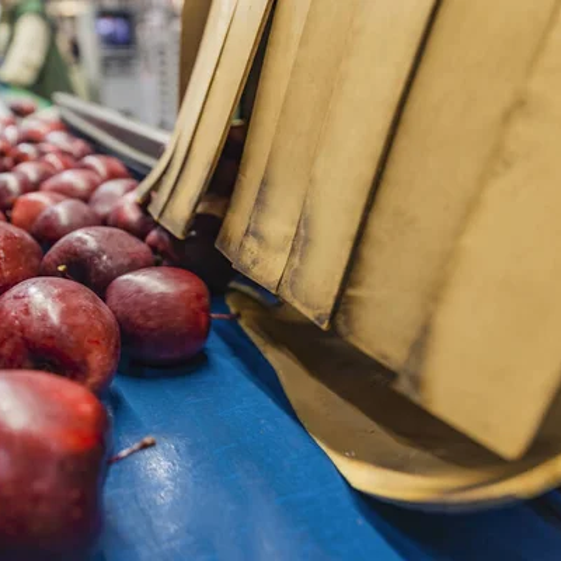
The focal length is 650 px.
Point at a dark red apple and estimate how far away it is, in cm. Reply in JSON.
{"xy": [48, 333], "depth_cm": 35.8}
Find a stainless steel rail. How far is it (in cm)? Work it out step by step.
Location: (114, 132)
Opposite edges: (53, 100), (159, 156)
Span in pixels = √((159 − 53)² + (156 − 100)²) = 120 px
Real span ≈ 16.3 cm
Depth = focal length × real span / span in pixels = 650 × 16.3 / 120 = 88.3 cm
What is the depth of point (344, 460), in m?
0.358
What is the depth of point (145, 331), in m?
0.421
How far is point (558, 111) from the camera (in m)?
0.270
